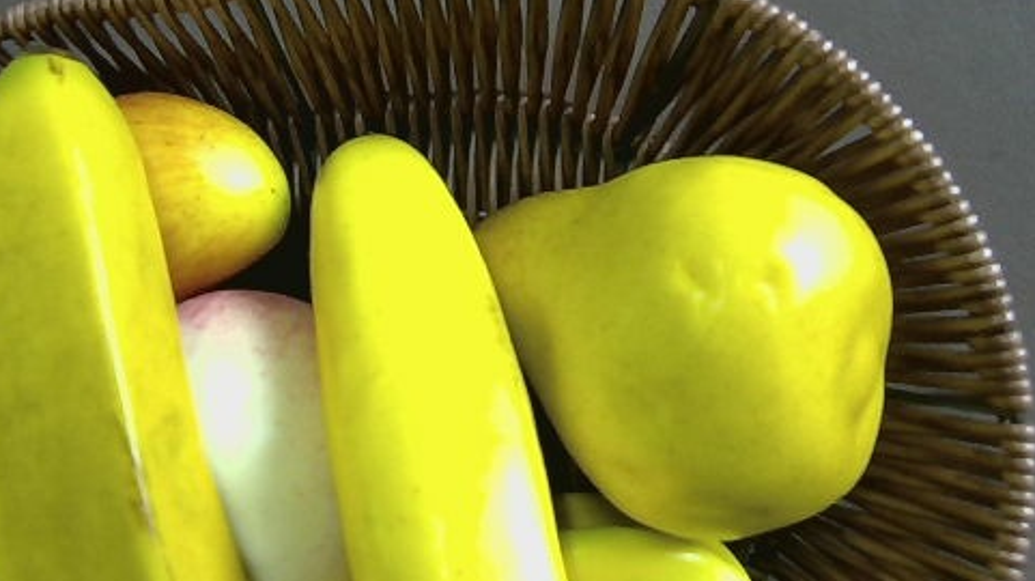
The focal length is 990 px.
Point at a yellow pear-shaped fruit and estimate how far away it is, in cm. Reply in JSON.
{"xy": [698, 302], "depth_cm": 18.1}
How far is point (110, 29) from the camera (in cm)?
25.1
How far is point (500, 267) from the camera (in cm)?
22.3
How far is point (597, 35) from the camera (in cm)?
22.9
